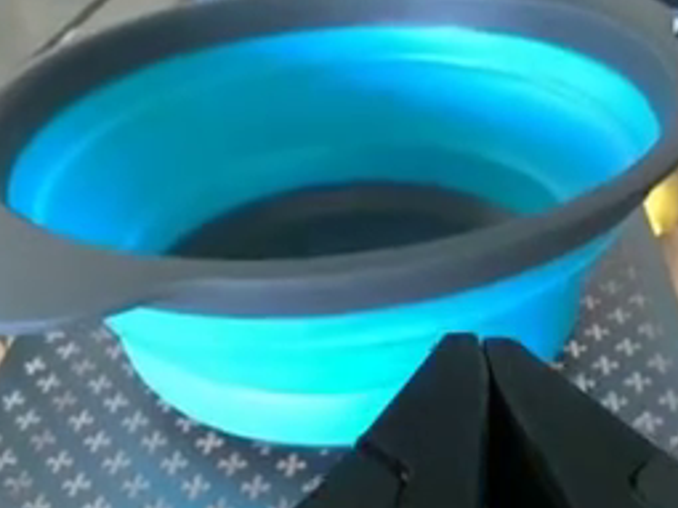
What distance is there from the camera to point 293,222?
0.33 meters

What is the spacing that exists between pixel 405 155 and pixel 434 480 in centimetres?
26.9

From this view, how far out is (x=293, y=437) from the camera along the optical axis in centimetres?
22.8

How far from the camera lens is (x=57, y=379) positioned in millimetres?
286

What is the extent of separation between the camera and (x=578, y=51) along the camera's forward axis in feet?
0.92

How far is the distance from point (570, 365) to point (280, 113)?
5.71 inches

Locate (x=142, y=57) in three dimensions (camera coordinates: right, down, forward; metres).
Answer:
(-0.068, -0.069, 0.307)

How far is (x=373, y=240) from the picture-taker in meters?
0.31

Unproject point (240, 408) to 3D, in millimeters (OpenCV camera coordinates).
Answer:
(-25, 40, 226)

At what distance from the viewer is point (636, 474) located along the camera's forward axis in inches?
2.70

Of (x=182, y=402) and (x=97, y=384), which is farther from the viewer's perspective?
(x=97, y=384)

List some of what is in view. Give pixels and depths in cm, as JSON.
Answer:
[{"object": "bowl", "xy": [339, 155], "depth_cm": 33.5}]

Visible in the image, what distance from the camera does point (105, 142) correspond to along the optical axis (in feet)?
0.96

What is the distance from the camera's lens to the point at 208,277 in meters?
0.17

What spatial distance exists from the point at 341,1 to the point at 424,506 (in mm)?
278

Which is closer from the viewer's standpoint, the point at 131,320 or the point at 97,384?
the point at 131,320

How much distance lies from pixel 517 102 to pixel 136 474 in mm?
176

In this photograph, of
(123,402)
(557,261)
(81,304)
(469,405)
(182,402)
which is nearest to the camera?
(469,405)
